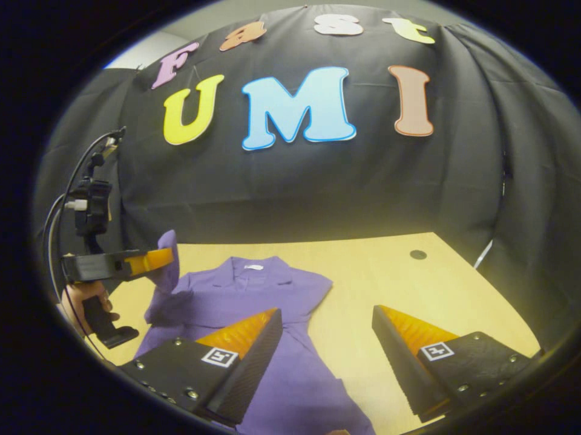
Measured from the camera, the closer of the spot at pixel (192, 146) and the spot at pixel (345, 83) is the spot at pixel (345, 83).
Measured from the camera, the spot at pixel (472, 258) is 489 mm away.
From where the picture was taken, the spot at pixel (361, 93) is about 440 mm away.
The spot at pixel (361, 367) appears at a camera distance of 193 mm.
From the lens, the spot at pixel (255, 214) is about 653 mm away.
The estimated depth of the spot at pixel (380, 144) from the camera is 491 mm.
